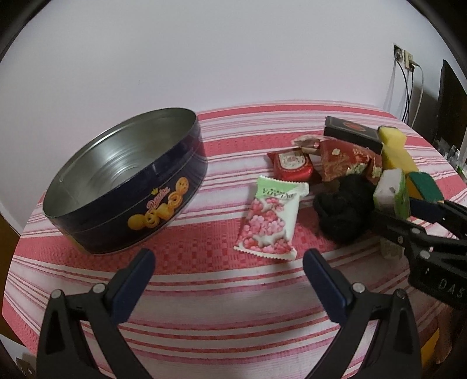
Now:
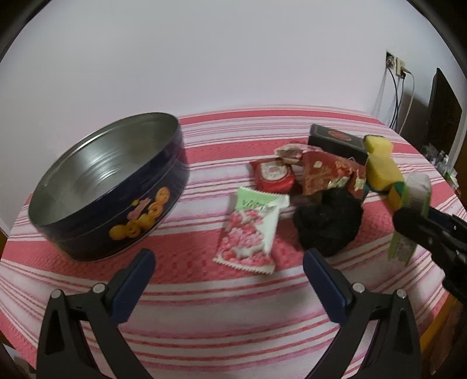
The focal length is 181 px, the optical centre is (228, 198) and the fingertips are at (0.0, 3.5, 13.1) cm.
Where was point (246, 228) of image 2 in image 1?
[267, 216]
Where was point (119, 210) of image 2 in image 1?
[137, 200]
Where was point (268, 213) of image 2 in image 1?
[288, 201]
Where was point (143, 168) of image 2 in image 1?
[159, 159]
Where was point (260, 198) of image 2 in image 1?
[280, 187]
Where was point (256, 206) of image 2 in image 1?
[277, 194]
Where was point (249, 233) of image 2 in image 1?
[270, 221]
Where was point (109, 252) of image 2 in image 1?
[127, 243]
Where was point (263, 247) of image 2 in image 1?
[284, 234]
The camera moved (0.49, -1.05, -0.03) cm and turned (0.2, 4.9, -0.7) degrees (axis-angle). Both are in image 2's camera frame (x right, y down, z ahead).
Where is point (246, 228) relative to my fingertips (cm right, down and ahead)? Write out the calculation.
Match in image 1: (267, 216)
Lens distortion: small
Corrected for the turn = (267, 216) rotated by (-0.2, -4.9, 0.7) degrees = (251, 217)
Parallax in y = 217 - 228 = -11 px
Pixels from centre = 217 - 198 = 19 px
Depth = (focal length * move down - pixels from centre * move ahead) / parallax = (181 * (-1.05) - 19 * (-0.03)) / (-11) = (-190.05 - (-0.57)) / (-11) = -189.48 / (-11) = 17.2 cm
Right of the camera = (x - centre x) * depth / focal length = (246 - 228) * 17.2 / 181 = 1.7 cm
Down from the camera = (y - centre y) * depth / focal length = (228 - 198) * 17.2 / 181 = 2.9 cm
Offset = (right, down, depth) - fingertips = (1.7, 2.9, 17.2) - (0.0, 3.5, 13.1) = (1.7, -0.6, 4.1) cm
Between the fingers? no
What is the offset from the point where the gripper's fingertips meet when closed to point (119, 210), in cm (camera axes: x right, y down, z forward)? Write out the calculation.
Match in image 1: (137, 200)
Lens distortion: too large to triangulate
Depth ≈ 13.8 cm
Right of the camera ≈ -9.6 cm
Down from the camera ≈ 1.1 cm
Offset = (right, down, depth) - fingertips = (-9.6, 1.1, 13.8) - (0.0, 3.5, 13.1) = (-9.6, -2.4, 0.7) cm
Between the fingers? no
